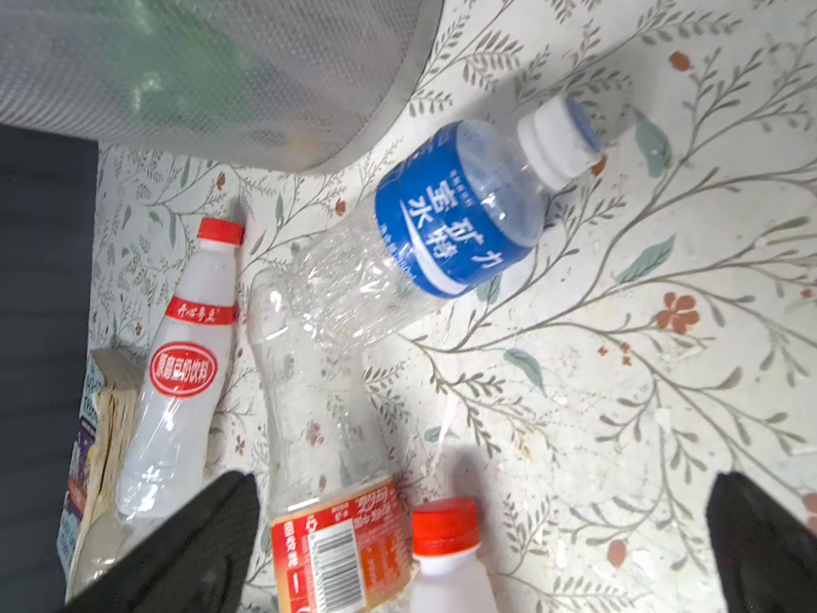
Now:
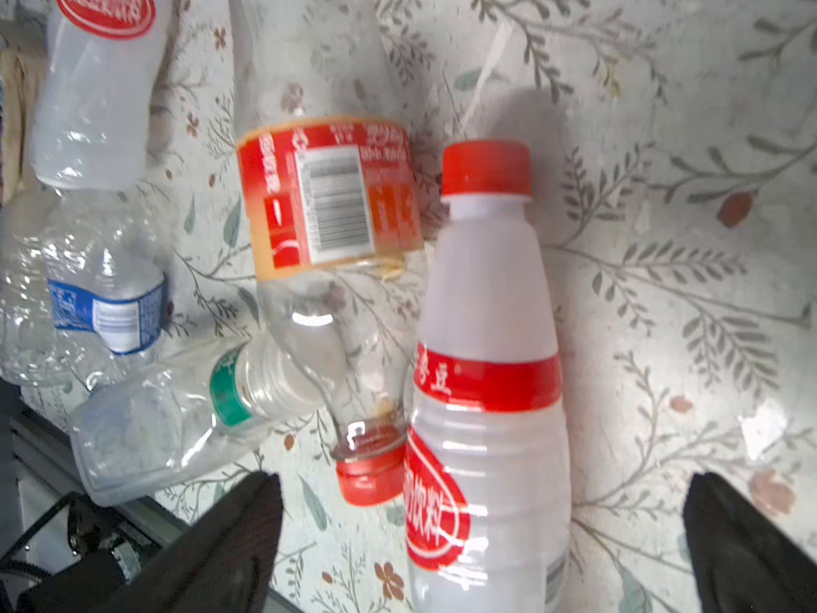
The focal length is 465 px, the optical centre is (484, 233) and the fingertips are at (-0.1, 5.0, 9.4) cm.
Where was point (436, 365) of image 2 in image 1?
out of view
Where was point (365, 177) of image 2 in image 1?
[358, 543]
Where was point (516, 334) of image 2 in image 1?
out of view
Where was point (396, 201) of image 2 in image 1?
[383, 553]
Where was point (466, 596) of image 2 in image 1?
out of view
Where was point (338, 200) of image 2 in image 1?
[339, 567]
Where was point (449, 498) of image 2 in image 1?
out of view
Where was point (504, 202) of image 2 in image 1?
[460, 558]
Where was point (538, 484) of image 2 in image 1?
out of view
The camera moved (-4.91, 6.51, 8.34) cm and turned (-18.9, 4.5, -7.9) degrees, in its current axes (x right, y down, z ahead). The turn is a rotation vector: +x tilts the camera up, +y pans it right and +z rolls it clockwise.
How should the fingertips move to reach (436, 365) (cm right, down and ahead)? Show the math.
Same point in image 1: out of view, so can't triangulate
Estimated depth ≈ 14.0 cm
Right of the camera ≈ -1.4 cm
Down from the camera ≈ 3.7 cm
From the fingertips = (right, down, depth) - fingertips = (-1.4, 3.7, 14.0) - (-0.1, 5.0, 9.4) = (-1.3, -1.3, 4.6) cm
Would the fingertips close on that exact spot? no
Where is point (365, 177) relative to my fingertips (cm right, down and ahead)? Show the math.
Same point in image 1: (358, 543)
Lens distortion: small, but non-square pixels can throw off triangulation
Estimated depth ≈ 15.5 cm
Right of the camera ≈ -4.0 cm
Down from the camera ≈ -1.7 cm
From the fingertips = (right, down, depth) - fingertips = (-4.0, -1.7, 15.5) - (-0.1, 5.0, 9.4) = (-3.9, -6.7, 6.1) cm
Would the fingertips close on that exact spot? no
